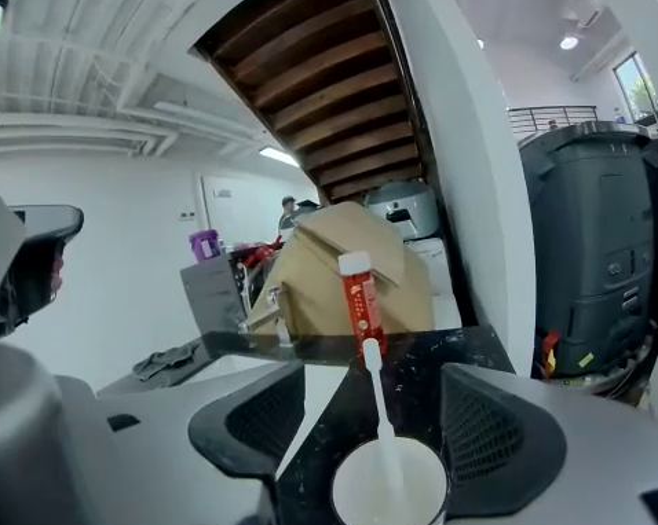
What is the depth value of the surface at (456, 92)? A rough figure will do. Close to 51 centimetres.
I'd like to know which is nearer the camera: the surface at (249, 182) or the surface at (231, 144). The nearer one is the surface at (231, 144).
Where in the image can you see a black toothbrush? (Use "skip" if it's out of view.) skip
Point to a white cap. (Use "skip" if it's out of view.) (355, 264)
